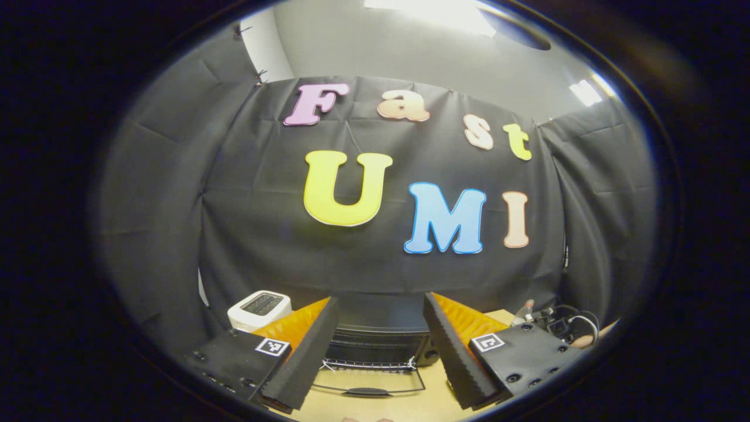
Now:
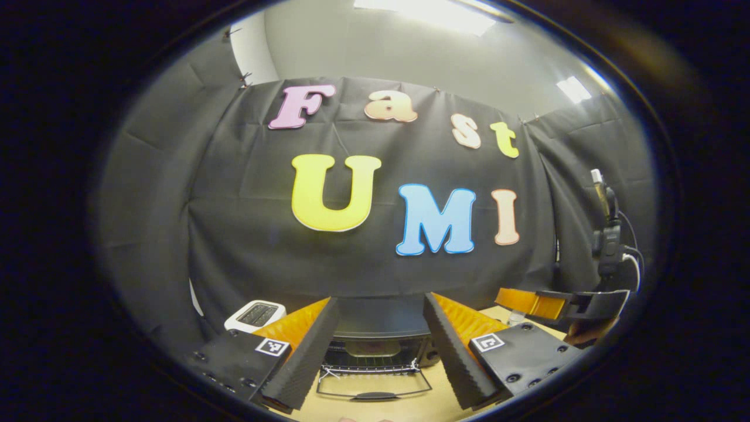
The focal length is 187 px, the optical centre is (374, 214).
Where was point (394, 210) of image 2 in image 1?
[404, 208]
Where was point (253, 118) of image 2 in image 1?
[268, 114]
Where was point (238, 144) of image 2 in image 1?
[253, 139]
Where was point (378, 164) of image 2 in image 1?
[390, 162]
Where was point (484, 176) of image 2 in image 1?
[496, 178]
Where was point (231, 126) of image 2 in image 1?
[246, 121]
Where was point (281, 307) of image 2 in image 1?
[286, 298]
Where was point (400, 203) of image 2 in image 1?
[410, 201]
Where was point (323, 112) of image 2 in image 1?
[336, 110]
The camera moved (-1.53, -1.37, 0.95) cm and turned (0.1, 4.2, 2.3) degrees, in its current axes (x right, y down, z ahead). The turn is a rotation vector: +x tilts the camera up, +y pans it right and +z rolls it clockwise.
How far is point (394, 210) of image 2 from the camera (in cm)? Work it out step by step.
Same point in image 1: (404, 208)
Lens distortion: small
With the camera's turn undone = (404, 208) rotated by (-0.1, -4.2, -2.3) degrees = (390, 207)
Parallax in x = 390 - 394 = -4 px, too small to triangulate
Depth ≈ 72.1 cm
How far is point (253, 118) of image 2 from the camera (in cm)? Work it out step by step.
Same point in image 1: (268, 114)
Lens distortion: too large to triangulate
Depth ≈ 66.5 cm
